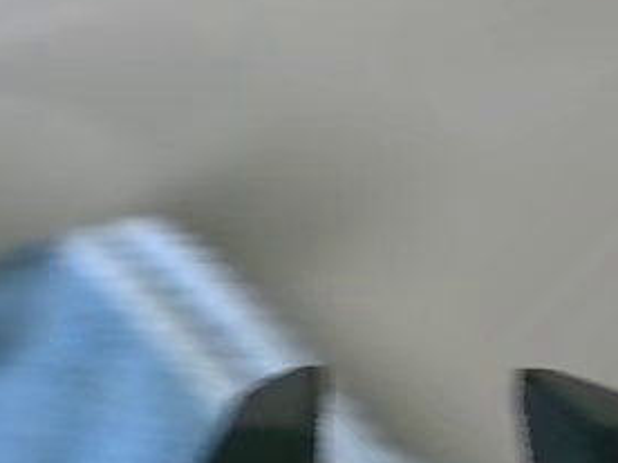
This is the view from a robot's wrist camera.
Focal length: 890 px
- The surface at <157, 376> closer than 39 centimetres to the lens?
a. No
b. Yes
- b.
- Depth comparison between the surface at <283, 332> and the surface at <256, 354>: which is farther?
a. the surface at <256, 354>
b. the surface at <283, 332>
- b.
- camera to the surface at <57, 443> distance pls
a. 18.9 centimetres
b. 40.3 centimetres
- a.
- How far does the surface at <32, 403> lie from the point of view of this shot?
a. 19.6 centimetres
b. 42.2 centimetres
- a.
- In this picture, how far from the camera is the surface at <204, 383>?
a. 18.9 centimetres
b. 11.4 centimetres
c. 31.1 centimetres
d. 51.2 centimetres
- a.
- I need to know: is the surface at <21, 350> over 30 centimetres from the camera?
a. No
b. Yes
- a.
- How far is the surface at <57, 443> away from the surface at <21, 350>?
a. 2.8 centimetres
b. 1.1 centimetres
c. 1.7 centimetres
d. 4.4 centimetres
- a.
